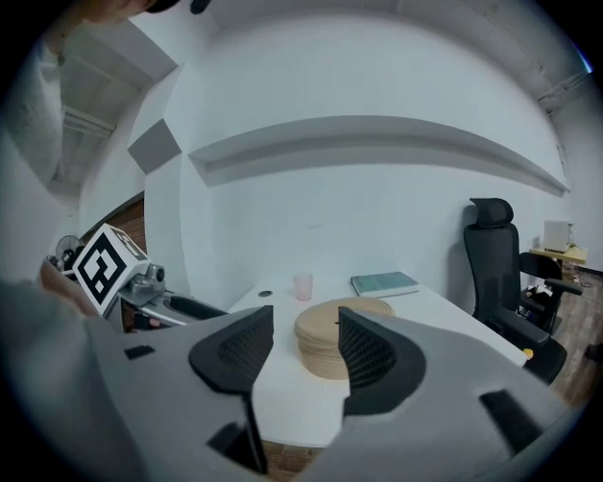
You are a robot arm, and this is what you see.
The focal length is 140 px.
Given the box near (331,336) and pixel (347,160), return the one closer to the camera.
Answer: box near (331,336)
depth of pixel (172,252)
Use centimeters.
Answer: 59.7
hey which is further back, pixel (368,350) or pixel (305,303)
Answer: pixel (305,303)
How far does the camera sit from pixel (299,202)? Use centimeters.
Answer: 68.0
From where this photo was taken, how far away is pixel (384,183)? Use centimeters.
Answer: 61.9
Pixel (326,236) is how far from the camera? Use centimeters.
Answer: 67.9
